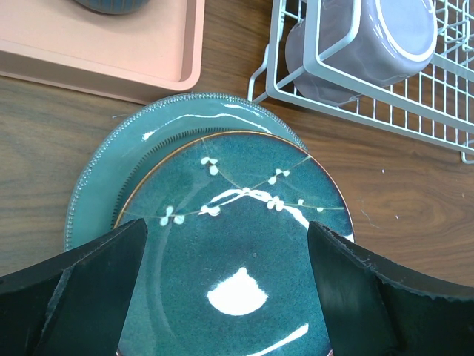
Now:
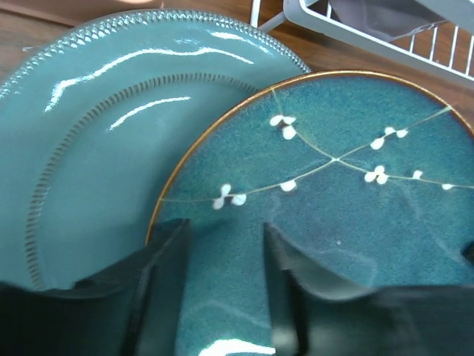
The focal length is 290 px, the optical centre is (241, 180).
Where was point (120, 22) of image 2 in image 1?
[173, 100]
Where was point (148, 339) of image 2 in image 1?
on the gripper
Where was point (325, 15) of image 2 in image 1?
[292, 93]
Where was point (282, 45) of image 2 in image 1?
[268, 111]
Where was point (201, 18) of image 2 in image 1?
[217, 97]
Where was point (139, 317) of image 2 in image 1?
on the gripper
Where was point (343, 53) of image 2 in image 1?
[314, 116]
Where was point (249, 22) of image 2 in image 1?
[246, 98]
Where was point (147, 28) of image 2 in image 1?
[187, 103]
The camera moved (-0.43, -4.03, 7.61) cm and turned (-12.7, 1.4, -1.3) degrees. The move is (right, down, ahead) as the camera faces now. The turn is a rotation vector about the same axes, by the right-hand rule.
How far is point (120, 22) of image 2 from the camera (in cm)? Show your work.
Match in image 1: (173, 100)
Lens distortion: small
Corrected for the turn = (173, 100) rotated by (12.7, -1.4, 1.3) degrees = (161, 22)
Parallax in x = 161 - 120 = 41 px
Pixels from centre = 161 - 241 = -80 px
Depth = (focal length · move right - pixels from centre · move ahead) / parallax = (290 · (-0.43) - (-80) · 7.61) / 41 = (-124.7 - (-608.8)) / 41 = 484.1 / 41 = 11.8 cm
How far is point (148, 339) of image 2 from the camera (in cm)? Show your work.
Match in image 1: it moves with the camera, so can't triangulate
Depth ≈ 7.2 cm
